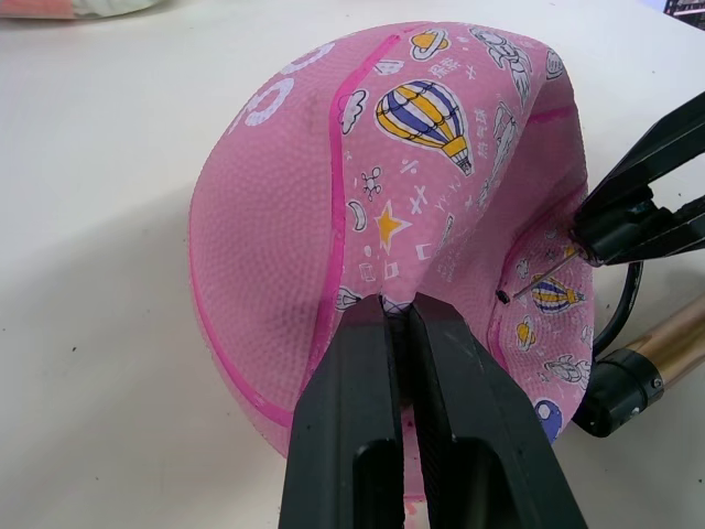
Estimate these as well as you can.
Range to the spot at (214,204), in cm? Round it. It's roughly 13 cm from the lens.
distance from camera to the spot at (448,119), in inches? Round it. The spot at (448,119) sits about 4 in away.
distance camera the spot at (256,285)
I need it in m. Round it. Close to 0.12 m.
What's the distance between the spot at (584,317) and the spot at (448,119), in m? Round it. Best guess: 0.11 m.
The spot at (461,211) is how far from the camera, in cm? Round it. I'd estimate 10 cm.
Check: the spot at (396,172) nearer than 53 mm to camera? Nope
